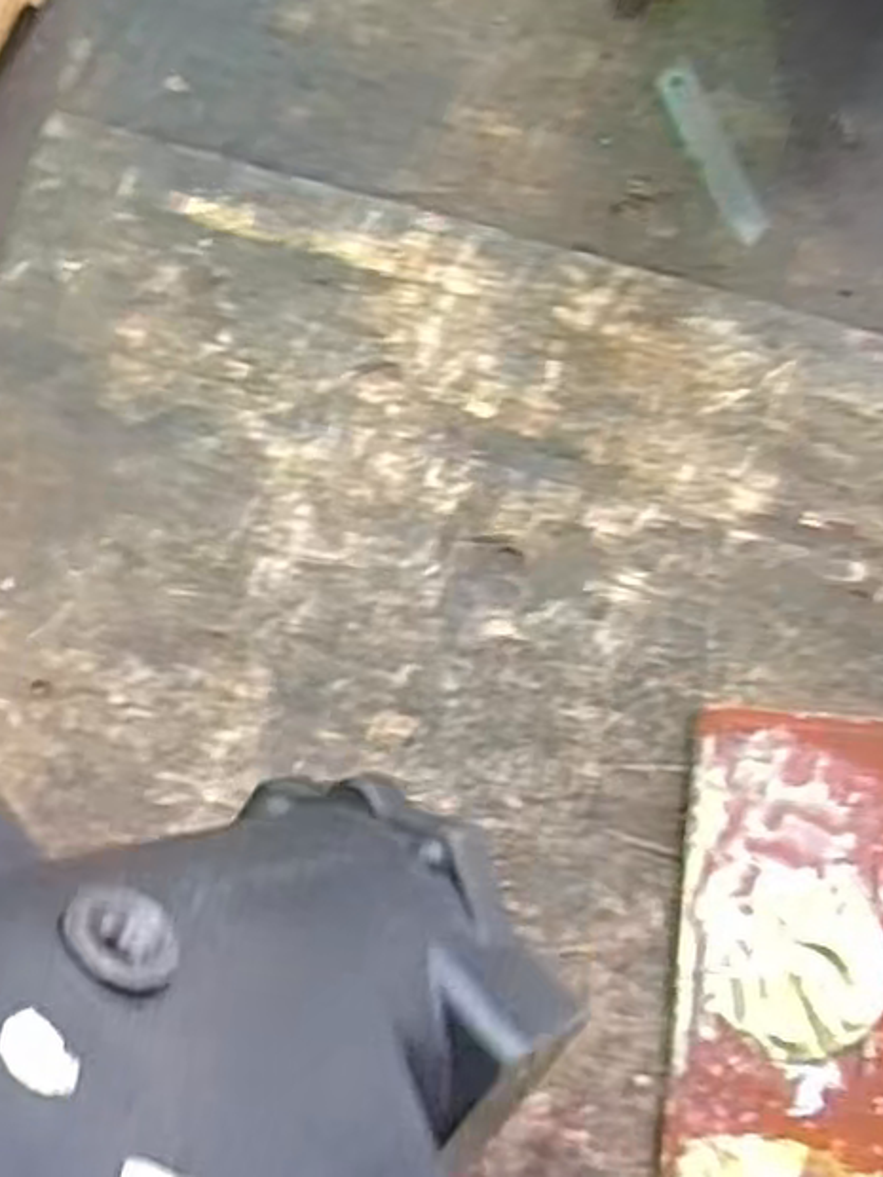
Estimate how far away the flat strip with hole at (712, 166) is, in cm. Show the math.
Edge pixels: (668, 66), (756, 242)
True size ≈ 10.1 cm
Size in the image = √((756 − 668)² + (242 − 66)²) = 197 px
Focal length ≈ 1280 px
Depth = focal length × true size ÷ size in the image = 1280 × 10.1 ÷ 197 = 65.6 cm
